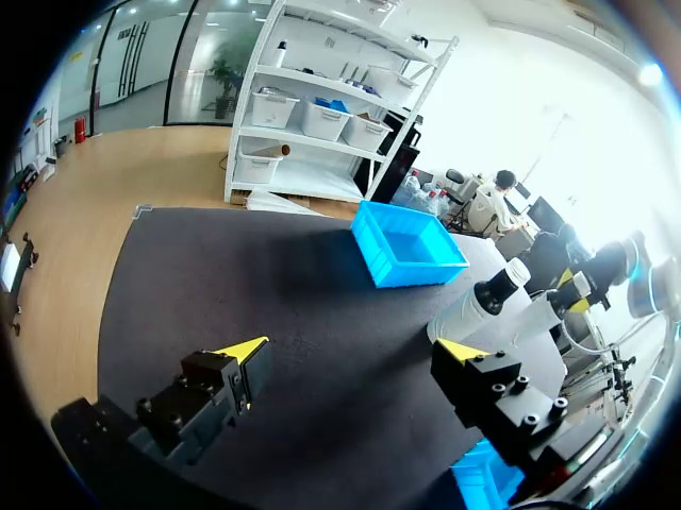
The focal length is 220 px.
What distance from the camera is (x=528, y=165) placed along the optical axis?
235.3cm

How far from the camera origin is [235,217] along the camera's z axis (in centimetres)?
37.8

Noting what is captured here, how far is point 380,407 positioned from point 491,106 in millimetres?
2879

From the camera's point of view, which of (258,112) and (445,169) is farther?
(445,169)

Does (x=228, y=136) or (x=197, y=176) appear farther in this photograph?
(x=228, y=136)

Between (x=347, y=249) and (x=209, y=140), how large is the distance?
2.480 metres

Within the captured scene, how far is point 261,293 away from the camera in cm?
30.2

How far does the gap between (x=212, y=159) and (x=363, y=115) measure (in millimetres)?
1430

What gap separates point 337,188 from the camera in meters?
1.773

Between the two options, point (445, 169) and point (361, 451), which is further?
point (445, 169)

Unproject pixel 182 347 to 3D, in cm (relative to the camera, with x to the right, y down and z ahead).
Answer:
(-20.4, 10.8, 20.0)

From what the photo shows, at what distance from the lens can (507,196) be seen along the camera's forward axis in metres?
2.185

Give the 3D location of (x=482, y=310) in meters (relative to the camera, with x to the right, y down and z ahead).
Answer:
(0.196, 0.077, 0.286)

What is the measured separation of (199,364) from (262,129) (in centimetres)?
142.6

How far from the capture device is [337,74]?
1231mm

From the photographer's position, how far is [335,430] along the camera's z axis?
0.212 m

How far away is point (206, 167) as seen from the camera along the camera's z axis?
1.582 metres

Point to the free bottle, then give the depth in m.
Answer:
[480, 303], 0.288 m
